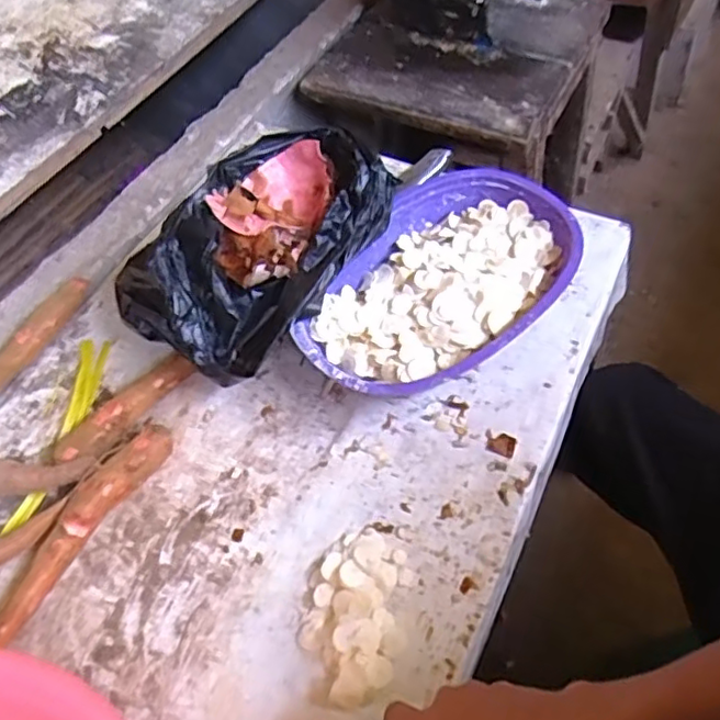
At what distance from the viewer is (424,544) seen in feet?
1.922

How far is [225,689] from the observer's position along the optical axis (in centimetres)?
55.4

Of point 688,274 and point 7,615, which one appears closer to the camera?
point 7,615

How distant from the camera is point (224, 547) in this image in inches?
24.29

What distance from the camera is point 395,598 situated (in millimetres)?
565

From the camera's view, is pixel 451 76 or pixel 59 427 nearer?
pixel 59 427

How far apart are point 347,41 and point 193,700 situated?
0.890 meters

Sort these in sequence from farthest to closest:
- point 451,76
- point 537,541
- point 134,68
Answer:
1. point 537,541
2. point 134,68
3. point 451,76

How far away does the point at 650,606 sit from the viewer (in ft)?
3.448

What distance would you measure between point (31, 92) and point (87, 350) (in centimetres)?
50.9

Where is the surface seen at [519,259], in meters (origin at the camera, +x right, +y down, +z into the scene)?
(0.164, -0.104, 0.674)

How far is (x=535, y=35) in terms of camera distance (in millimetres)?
916

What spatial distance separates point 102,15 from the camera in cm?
111.9

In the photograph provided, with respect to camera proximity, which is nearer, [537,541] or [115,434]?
[115,434]

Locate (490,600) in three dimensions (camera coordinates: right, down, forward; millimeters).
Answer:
(106, 192, 560)

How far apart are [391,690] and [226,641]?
5.44 inches

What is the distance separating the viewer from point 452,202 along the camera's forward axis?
29.17 inches

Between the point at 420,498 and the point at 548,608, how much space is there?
23.76 inches

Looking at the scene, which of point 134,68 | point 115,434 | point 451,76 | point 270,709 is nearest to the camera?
point 270,709

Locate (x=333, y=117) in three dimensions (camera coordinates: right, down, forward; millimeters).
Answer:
(-43, -388, 1045)

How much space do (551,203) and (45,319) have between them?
0.564 m

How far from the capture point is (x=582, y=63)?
0.916 m

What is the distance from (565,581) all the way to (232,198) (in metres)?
0.812
